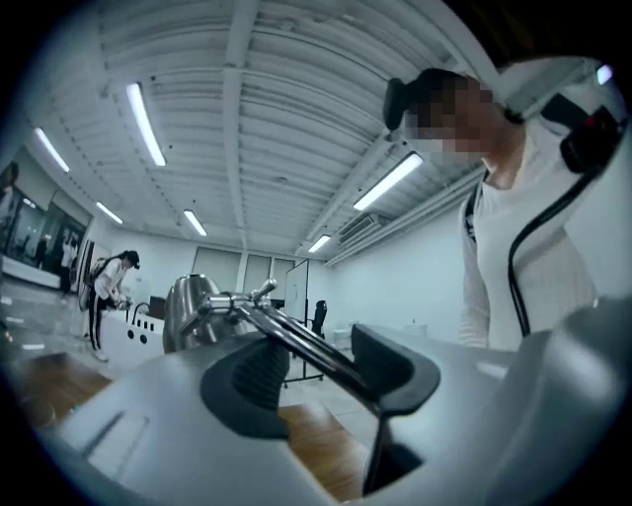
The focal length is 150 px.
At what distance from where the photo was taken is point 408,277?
2465 mm

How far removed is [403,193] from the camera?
7.258 ft

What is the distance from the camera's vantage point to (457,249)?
173.9cm

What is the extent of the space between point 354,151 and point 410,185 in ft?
3.544

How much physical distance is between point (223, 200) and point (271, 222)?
1139 mm

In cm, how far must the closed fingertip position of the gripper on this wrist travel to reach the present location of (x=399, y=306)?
294.6

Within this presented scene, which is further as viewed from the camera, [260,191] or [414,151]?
[260,191]

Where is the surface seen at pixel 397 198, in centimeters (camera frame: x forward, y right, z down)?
(233.5, 136.9, -98.2)

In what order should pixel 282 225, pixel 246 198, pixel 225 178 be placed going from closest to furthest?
pixel 225 178, pixel 246 198, pixel 282 225

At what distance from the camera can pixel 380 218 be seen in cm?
274.8

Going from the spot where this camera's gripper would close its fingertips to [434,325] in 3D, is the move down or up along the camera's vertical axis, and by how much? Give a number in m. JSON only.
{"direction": "down", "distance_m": 1.042}

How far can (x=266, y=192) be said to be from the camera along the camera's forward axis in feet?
7.968

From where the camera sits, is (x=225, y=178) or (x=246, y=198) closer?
(x=225, y=178)

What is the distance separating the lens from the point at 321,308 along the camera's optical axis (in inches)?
106.49

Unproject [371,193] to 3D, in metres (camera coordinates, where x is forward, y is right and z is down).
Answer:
(1.859, 0.710, -0.823)

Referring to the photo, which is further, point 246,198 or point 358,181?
point 246,198

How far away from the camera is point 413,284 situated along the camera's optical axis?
92.27 inches

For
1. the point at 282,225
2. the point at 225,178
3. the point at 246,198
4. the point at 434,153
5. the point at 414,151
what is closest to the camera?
the point at 414,151

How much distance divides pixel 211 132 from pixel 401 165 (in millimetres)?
2349

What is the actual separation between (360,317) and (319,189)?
2932mm

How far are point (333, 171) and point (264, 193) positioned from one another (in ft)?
4.132

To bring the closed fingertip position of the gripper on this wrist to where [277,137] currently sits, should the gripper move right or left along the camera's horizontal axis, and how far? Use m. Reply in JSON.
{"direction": "left", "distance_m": 0.511}

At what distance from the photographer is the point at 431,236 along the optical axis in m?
2.195

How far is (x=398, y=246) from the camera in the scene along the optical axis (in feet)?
9.212

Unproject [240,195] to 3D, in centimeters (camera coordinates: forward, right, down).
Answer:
(231.8, -136.5, -103.0)

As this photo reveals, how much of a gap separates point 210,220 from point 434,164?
181.74 inches

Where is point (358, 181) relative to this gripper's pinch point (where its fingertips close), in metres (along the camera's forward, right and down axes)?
(1.851, 0.562, -1.095)
